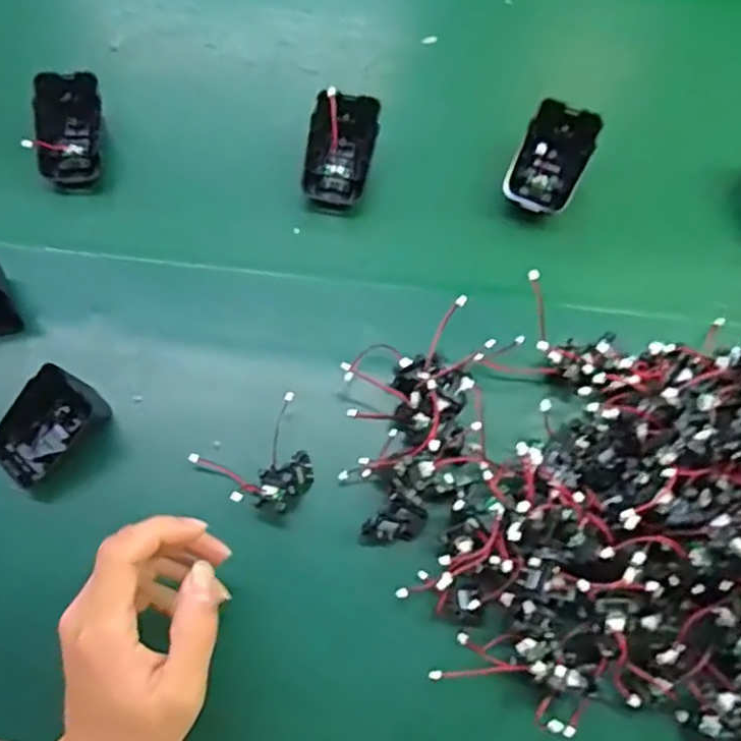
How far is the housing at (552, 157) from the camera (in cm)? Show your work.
Opposite edges: (575, 108), (527, 214)
Real span ≈ 7.5 cm
Span in the image = √((575 - 527)² + (214 - 108)²) = 116 px
Focal length ≈ 720 px
Depth = focal length · real span / span in the image = 720 · 7.5 / 116 = 46.6 cm
